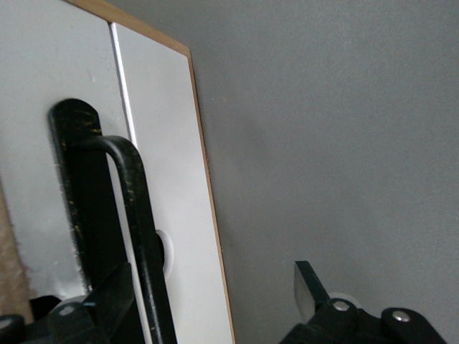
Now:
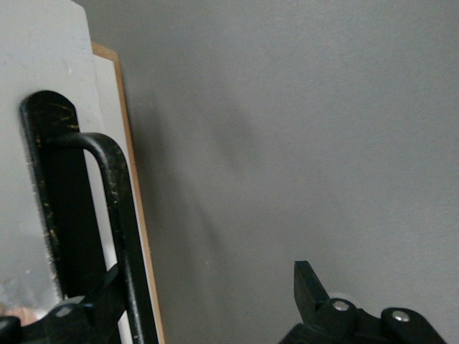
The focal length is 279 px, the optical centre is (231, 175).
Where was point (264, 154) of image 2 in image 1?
[348, 145]
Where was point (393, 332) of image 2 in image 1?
on the gripper
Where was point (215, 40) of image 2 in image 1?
[295, 28]
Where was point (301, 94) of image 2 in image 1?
[392, 80]
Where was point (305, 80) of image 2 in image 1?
[396, 65]
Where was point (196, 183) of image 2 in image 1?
[272, 177]
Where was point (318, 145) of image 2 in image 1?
[410, 133]
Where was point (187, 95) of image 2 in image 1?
[263, 87]
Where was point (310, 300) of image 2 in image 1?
on the gripper
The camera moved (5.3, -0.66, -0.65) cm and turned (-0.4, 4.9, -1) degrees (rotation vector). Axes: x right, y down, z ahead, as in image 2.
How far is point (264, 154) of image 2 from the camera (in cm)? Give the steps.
Same point in image 1: (348, 145)
Lens distortion: small
With the camera's turn undone = (348, 145) rotated by (0.4, -4.9, 1) degrees = (321, 146)
Parallax in x = 321 - 264 = 57 px
Pixels from centre = 321 - 231 = 90 px
Depth = (focal length * move right - pixels from centre * move ahead) / parallax = (279 * 5.3 - 90 * (-0.65)) / 57 = (1478.7 - (-58.5)) / 57 = 1537.2 / 57 = 27.0 cm
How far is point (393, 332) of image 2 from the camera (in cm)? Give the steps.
Same point in image 1: it moves with the camera, so can't triangulate
Depth ~ 9.0 cm
